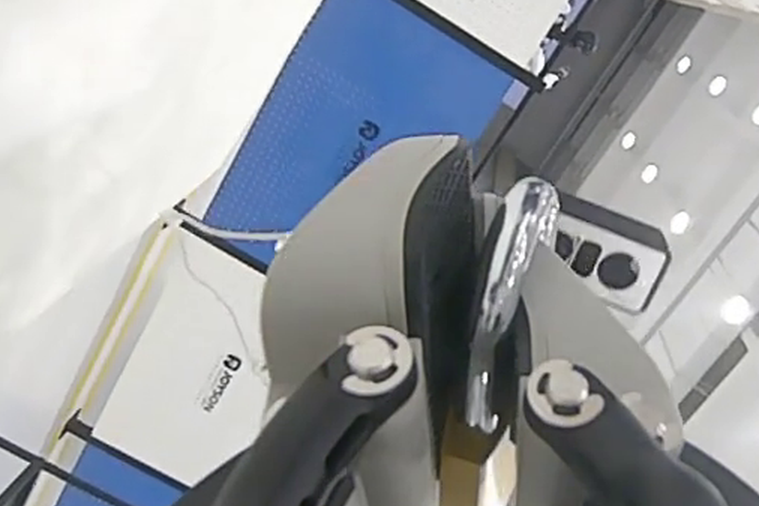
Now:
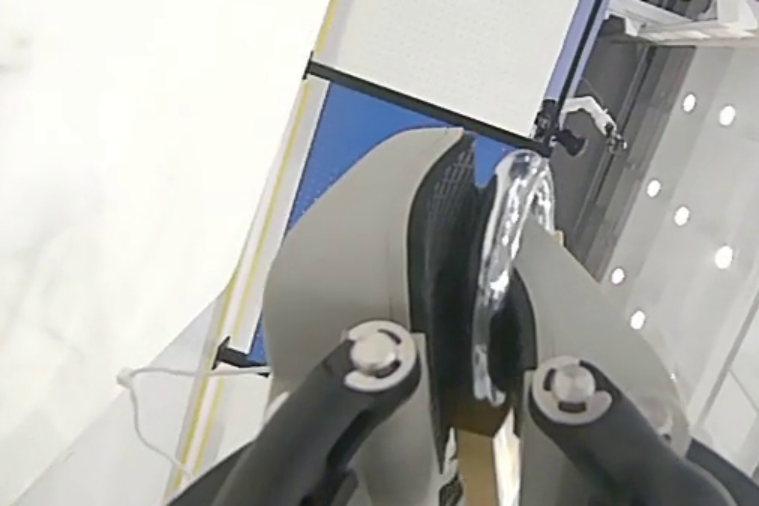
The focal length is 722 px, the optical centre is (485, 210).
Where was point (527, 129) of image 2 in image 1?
[522, 58]
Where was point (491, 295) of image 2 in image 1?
moved
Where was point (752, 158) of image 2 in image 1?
[730, 133]
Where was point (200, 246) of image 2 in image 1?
[202, 137]
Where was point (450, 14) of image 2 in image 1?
out of view
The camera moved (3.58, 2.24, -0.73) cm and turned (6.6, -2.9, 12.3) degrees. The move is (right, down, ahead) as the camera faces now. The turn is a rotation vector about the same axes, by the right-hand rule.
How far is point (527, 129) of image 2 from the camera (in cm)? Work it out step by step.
In image 1: (522, 58)
Lens distortion: small
With the camera's turn undone = (522, 58) rotated by (-6.6, 2.9, -12.3) degrees = (534, 134)
Shift in x = 534 - 527 = 7 px, too small to triangulate
Depth by eye ≈ 301.0 cm
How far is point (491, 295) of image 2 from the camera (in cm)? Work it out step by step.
In image 1: it moved, so can't triangulate
Depth by eye ≈ 11.5 cm
